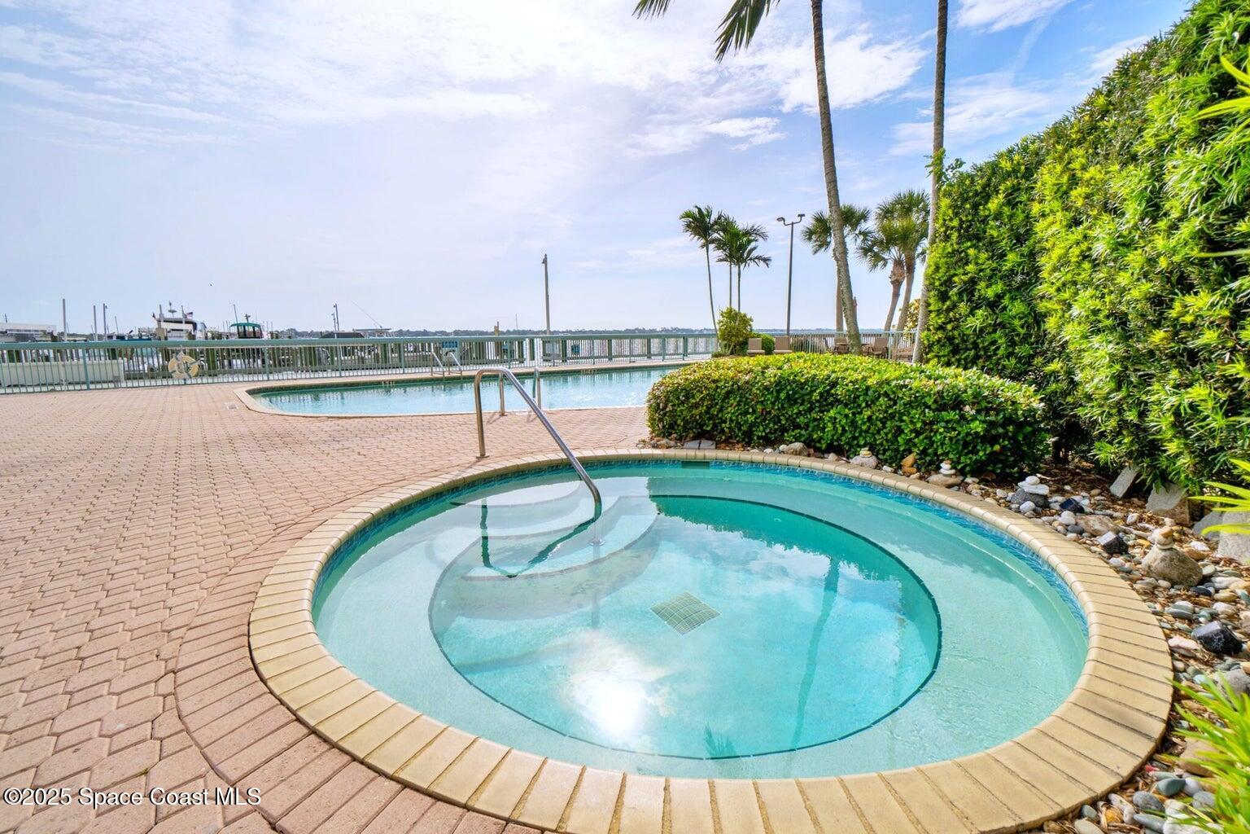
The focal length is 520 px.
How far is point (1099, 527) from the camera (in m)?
2.91
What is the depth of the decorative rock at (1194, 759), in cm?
136.5
